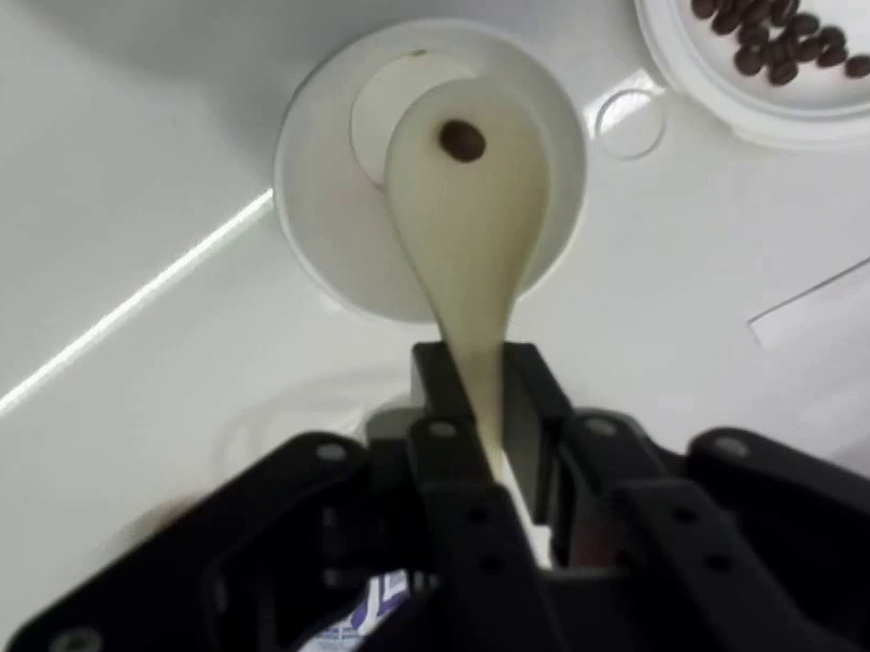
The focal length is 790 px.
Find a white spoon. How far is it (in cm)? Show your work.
Position in the image: (469, 198)
Edges: (458, 80), (489, 445)
Span in pixels = sqrt((489 - 458)**2 + (445 - 80)**2) = 366 px
Real span ~ 7.9 cm
Depth = focal length * real span / span in pixels = 790 * 7.9 / 366 = 17.1 cm
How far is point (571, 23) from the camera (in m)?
0.307
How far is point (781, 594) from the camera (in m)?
0.082
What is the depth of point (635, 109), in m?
0.317
